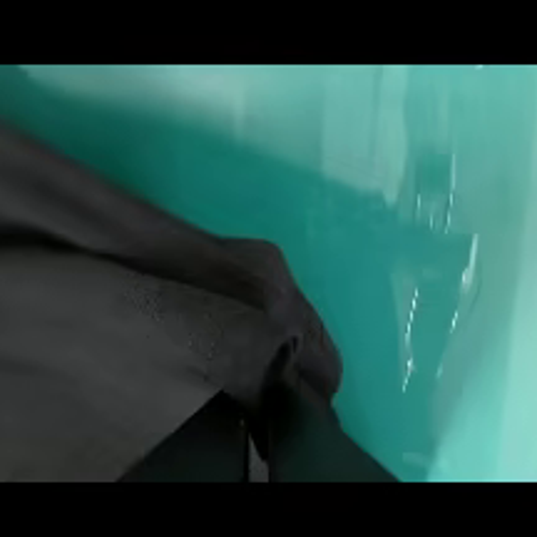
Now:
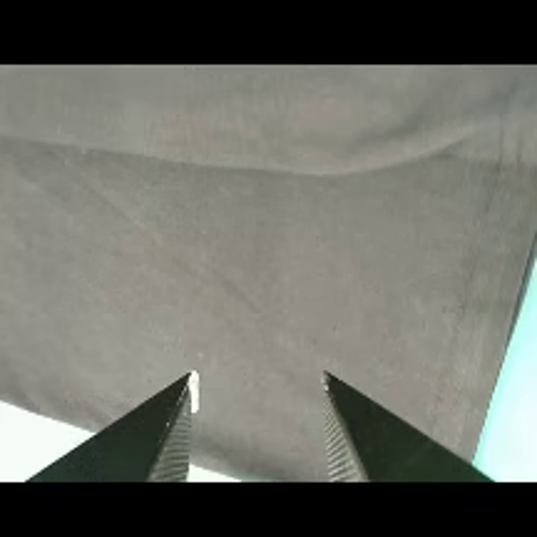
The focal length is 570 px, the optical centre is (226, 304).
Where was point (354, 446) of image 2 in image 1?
on the gripper
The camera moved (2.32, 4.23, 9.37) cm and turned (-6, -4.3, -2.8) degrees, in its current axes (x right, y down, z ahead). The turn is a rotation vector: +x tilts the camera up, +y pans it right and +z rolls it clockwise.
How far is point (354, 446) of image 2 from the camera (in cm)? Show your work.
Same point in image 1: it moves with the camera, so can't triangulate
Estimated depth ~ 12.6 cm
